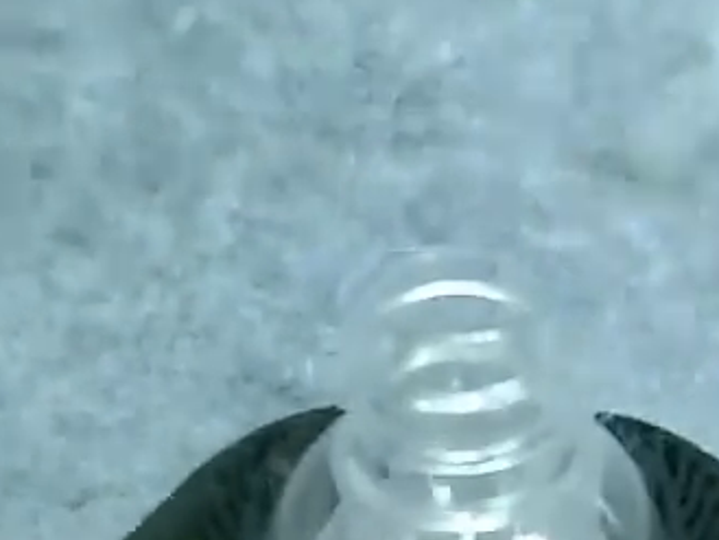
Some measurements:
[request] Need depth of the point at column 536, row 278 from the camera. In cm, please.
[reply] 15.5 centimetres.
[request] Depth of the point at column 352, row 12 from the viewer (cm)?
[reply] 14.6 centimetres.
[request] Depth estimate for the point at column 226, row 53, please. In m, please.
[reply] 0.149 metres.
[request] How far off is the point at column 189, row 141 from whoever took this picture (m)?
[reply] 0.154 metres.
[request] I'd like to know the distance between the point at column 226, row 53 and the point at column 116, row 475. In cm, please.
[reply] 7.2 centimetres.
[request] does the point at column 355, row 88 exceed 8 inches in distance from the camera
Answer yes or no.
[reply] No.
